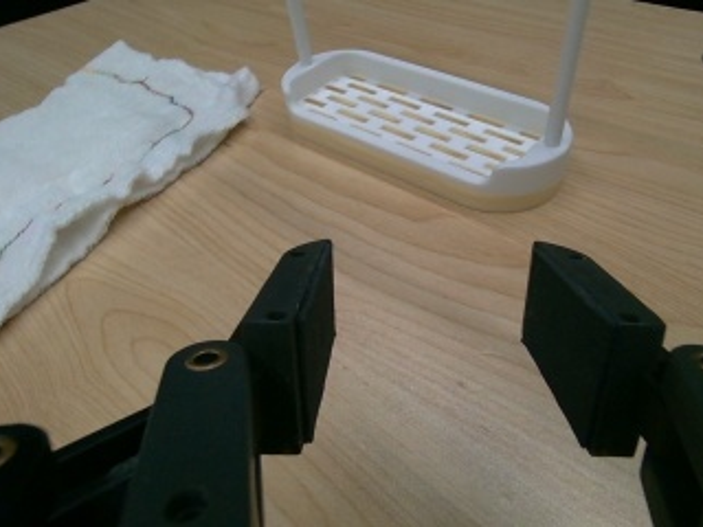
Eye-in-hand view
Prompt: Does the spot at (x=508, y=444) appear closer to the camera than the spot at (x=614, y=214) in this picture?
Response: Yes

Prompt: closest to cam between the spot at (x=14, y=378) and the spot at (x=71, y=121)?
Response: The spot at (x=14, y=378), it seems.

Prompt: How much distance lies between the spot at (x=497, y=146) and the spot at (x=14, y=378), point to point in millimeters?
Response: roughly 228 mm

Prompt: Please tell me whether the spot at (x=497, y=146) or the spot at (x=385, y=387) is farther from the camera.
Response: The spot at (x=497, y=146), by depth.

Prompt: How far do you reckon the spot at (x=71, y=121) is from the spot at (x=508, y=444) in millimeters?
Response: They're about 298 mm apart.

